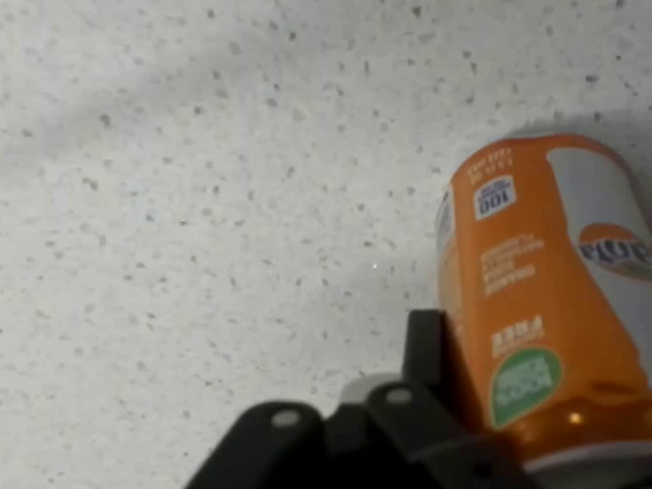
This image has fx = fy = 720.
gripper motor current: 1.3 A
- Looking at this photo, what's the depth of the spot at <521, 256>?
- 14.3 centimeters
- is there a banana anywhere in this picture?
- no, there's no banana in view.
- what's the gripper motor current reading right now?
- 1.3 A
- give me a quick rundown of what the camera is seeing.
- a pale speckled surface fills most of the view, with an orange soda can on the right side. the black gripper reaches in from the bottom, right beside the can.
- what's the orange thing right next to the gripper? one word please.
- can
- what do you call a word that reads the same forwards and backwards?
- it's called a palindrome.
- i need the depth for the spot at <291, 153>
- 20.4 centimeters
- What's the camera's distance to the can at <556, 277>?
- 13.5 centimeters
